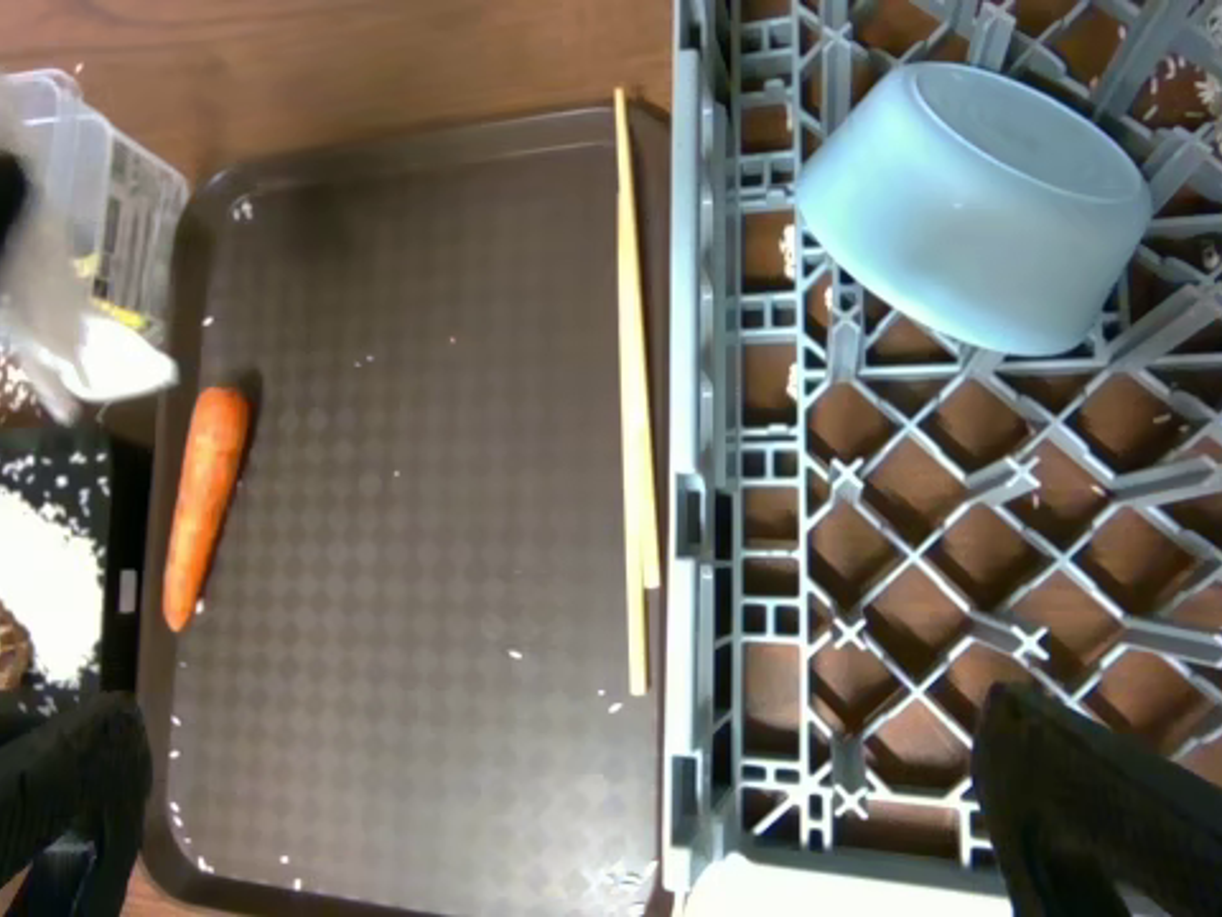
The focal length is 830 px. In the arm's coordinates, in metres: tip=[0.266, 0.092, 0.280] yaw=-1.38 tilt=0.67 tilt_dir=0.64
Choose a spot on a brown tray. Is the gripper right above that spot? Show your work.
Brown tray: at (406, 739)
Going straight down, the gripper lands at: (762, 637)
Error right in the picture ≈ -0.175 m
Error up in the picture ≈ -0.056 m
Picture right, in the arm's axes = (cos(yaw), sin(yaw)) = (cos(-1.38), sin(-1.38)) = (0.190, -0.982)
Picture up, in the arm's axes = (-sin(yaw), cos(yaw)) = (0.982, 0.190)
Move = error right × picture right + error up × picture up = -0.175 × (0.190, -0.982) + (-0.056) × (0.982, 0.190) = (-0.088, 0.161) m
Target = tip + move = (0.266, 0.092) + (-0.088, 0.161) = (0.178, 0.253) m
Distance to move = √((-0.088)² + 0.161²) = 0.183 m
Lined up (within 0.02 m)? 0.183 ≥ 0.02, so no
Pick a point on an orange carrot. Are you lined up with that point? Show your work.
Orange carrot: at (220, 421)
Going straight down, the gripper lands at: (762, 637)
Error right in the picture ≈ -0.279 m
Error up in the picture ≈ 0.106 m
Picture right, in the arm's axes = (cos(yaw), sin(yaw)) = (cos(-1.38), sin(-1.38)) = (0.190, -0.982)
Picture up, in the arm's axes = (-sin(yaw), cos(yaw)) = (0.982, 0.190)
Move = error right × picture right + error up × picture up = -0.279 × (0.190, -0.982) + 0.106 × (0.982, 0.190) = (0.051, 0.294) m
Target = tip + move = (0.266, 0.092) + (0.051, 0.294) = (0.317, 0.386) m
Distance to move = √(0.051² + 0.294²) = 0.298 m
Lined up (within 0.02 m)? 0.298 ≥ 0.02, so no
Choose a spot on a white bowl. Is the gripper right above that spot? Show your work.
White bowl: at (973, 194)
Going straight down, the gripper lands at: (762, 637)
Error right in the picture ≈ 0.076 m
Error up in the picture ≈ 0.138 m
Picture right, in the arm's axes = (cos(yaw), sin(yaw)) = (cos(-1.38), sin(-1.38)) = (0.190, -0.982)
Picture up, in the arm's axes = (-sin(yaw), cos(yaw)) = (0.982, 0.190)
Move = error right × picture right + error up × picture up = 0.076 × (0.190, -0.982) + 0.138 × (0.982, 0.190) = (0.150, -0.048) m
Target = tip + move = (0.266, 0.092) + (0.150, -0.048) = (0.416, 0.044) m
Distance to move = √(0.150² + (-0.048)²) = 0.157 m
Lined up (within 0.02 m)? 0.157 ≥ 0.02, so no
